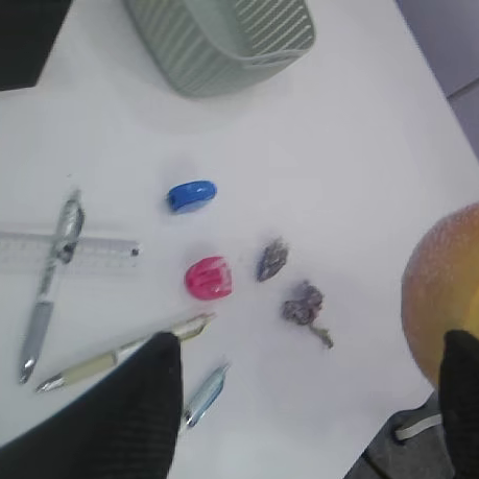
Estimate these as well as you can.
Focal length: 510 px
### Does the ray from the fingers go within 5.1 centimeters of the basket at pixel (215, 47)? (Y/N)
N

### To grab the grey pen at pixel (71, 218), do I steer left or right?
Left

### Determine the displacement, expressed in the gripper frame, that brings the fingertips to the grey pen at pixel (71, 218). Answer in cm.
Left 18.6 centimeters, down 6.2 centimeters and forward 28.0 centimeters

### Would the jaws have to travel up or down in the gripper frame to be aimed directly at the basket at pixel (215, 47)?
Up

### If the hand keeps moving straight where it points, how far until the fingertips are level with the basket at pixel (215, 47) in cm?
36.8 centimeters

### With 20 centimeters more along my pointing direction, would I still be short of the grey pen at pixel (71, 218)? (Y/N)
Y

